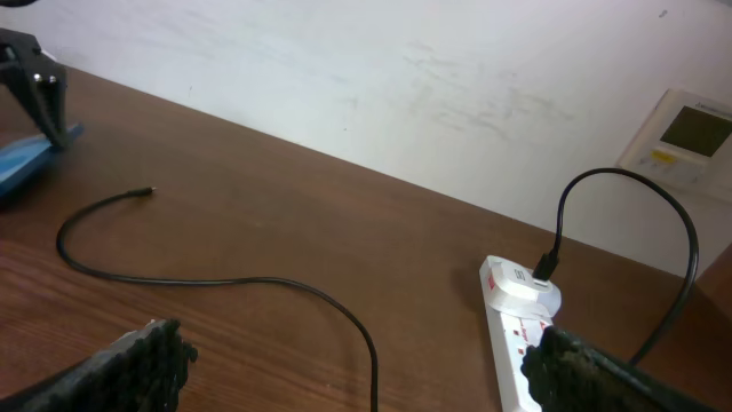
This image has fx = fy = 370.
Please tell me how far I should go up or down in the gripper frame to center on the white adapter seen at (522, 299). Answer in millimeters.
down by 156 mm
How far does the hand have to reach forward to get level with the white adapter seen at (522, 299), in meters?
0.211 m
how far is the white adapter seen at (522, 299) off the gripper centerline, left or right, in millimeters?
right by 150 mm
